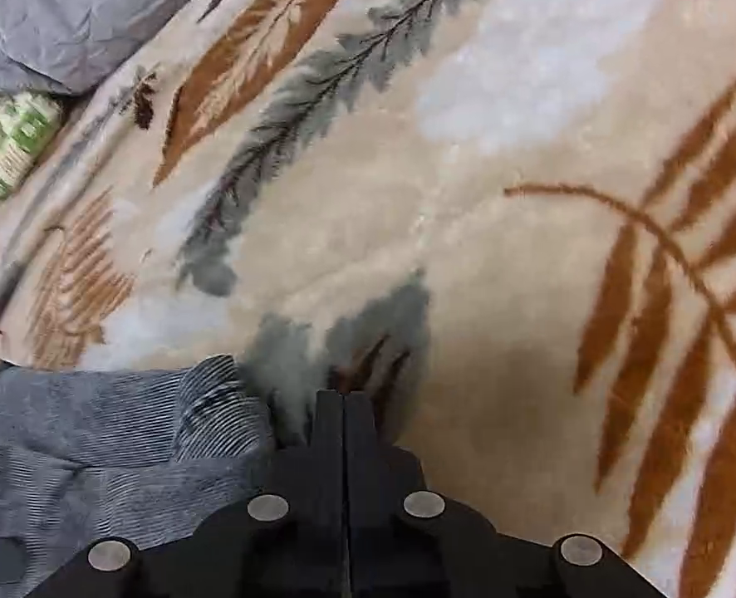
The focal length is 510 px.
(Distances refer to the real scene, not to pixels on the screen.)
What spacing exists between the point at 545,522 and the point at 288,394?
0.300ft

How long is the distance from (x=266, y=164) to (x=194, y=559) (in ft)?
0.622

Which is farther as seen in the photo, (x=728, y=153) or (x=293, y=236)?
(x=293, y=236)

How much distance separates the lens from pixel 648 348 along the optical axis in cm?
11.1

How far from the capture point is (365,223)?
0.593ft

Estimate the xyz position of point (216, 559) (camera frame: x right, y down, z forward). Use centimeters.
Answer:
(-2.2, 3.9, 6.7)

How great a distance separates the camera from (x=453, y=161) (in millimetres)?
171

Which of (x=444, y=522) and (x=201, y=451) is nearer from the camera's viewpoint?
(x=444, y=522)

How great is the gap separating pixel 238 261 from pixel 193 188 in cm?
7.8

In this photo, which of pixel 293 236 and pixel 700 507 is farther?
pixel 293 236

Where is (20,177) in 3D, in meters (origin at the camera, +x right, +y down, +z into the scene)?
(-0.395, -0.135, 0.475)

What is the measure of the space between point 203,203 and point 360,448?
16.0 cm

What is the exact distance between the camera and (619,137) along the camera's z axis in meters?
0.137

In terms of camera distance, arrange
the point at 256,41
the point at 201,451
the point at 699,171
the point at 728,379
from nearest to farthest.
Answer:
the point at 728,379
the point at 699,171
the point at 201,451
the point at 256,41

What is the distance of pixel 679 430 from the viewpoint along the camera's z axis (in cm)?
9.9

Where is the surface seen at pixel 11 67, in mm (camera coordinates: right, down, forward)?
(-380, -245, 409)

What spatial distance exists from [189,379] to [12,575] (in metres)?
0.116

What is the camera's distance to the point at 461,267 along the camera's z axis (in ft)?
0.497

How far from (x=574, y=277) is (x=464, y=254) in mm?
36

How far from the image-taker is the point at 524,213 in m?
0.147

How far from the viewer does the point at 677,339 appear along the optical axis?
0.107 metres

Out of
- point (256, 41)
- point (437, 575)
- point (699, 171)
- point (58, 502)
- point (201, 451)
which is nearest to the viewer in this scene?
point (437, 575)

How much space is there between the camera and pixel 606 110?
5.62 inches
